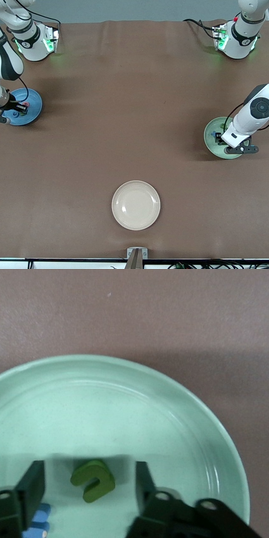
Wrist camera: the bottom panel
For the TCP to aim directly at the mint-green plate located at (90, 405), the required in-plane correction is 0.001 meters to the right and 0.052 meters up.
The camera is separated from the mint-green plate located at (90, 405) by 0.160 meters.
